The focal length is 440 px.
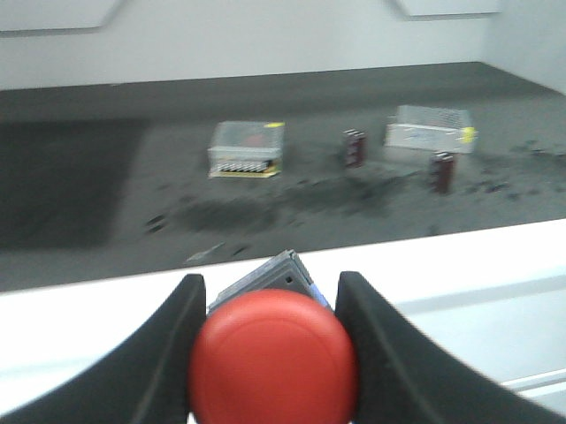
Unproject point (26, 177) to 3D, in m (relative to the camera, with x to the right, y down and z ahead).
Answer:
(-0.354, -0.023, 0.633)

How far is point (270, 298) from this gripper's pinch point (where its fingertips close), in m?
0.019

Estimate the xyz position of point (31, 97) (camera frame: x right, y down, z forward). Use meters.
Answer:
(-0.514, -0.203, 0.939)

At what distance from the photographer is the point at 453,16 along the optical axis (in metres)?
1.139

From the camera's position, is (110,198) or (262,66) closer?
(110,198)

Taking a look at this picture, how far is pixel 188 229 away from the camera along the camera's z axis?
1.706ft

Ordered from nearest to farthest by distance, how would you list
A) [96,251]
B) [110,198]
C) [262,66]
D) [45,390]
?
[45,390], [96,251], [110,198], [262,66]

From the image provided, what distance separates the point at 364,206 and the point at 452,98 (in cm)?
51.0

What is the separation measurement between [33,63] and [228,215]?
707 millimetres

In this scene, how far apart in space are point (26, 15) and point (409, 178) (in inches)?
32.47

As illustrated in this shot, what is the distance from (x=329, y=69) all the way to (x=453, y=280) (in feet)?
2.684

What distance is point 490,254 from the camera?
45.5cm

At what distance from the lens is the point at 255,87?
1.014m

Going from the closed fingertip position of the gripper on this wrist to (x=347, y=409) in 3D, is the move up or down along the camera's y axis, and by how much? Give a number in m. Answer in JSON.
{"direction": "down", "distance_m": 0.017}

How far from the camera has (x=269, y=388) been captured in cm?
9.6

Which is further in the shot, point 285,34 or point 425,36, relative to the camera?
point 425,36

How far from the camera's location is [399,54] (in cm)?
116.1

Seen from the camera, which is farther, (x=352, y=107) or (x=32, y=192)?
(x=352, y=107)

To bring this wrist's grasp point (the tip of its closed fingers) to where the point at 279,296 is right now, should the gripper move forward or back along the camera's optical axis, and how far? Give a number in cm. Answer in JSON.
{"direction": "back", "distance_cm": 1.8}

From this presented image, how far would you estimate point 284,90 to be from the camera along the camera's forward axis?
38.90 inches

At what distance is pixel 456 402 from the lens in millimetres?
64

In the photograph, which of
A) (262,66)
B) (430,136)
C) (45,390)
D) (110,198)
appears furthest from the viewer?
(262,66)

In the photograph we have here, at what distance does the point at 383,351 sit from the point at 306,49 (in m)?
1.086

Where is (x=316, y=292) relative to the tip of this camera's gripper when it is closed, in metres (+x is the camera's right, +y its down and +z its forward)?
(0.016, 0.008, 0.044)

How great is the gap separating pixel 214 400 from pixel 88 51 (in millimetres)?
1037

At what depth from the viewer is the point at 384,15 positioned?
1.095 meters

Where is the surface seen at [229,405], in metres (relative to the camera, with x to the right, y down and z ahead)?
(-0.009, 0.046, 0.095)
